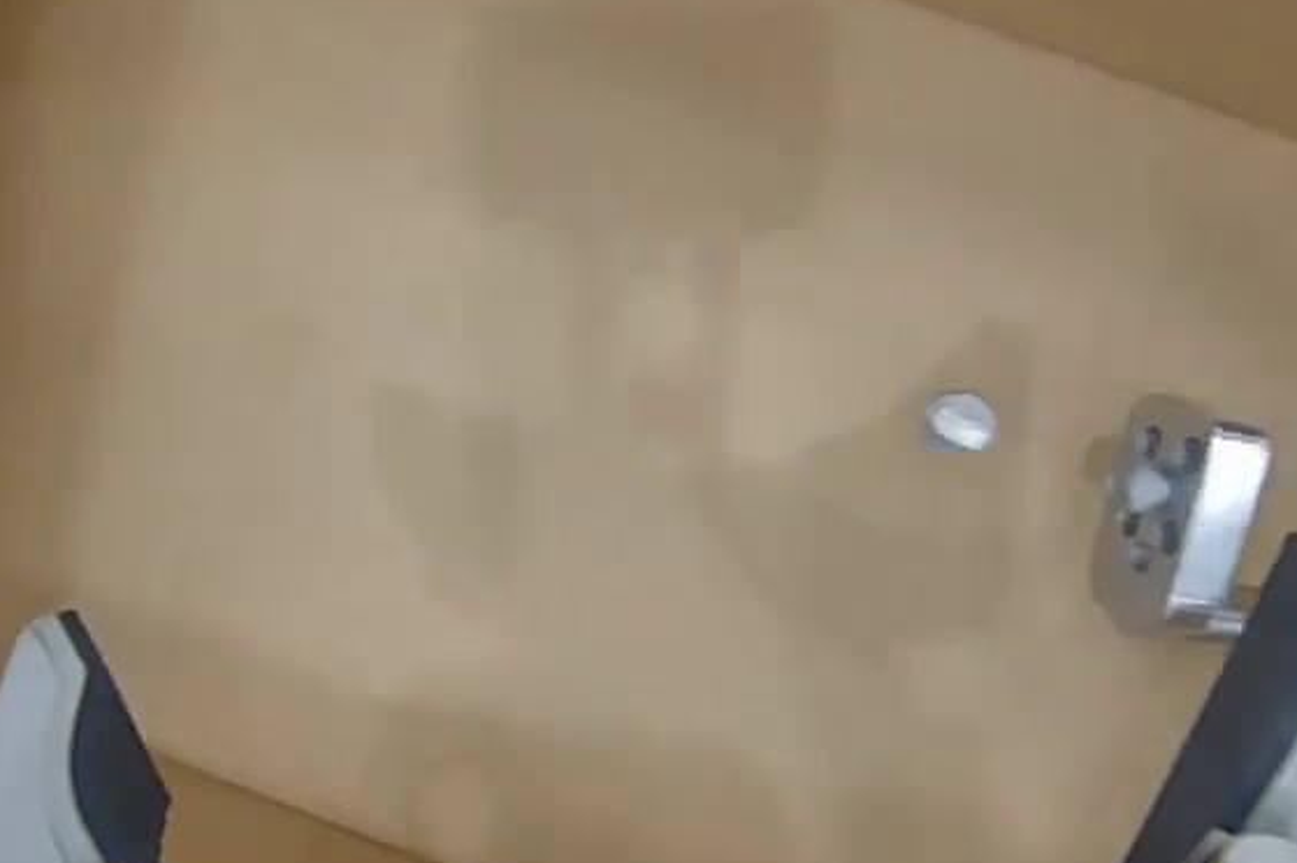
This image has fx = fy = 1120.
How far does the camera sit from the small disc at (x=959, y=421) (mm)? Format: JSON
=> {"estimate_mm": 214}
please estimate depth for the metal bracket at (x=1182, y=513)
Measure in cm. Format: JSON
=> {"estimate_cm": 19.7}
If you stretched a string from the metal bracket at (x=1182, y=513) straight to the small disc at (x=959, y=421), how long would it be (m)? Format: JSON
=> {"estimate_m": 0.042}
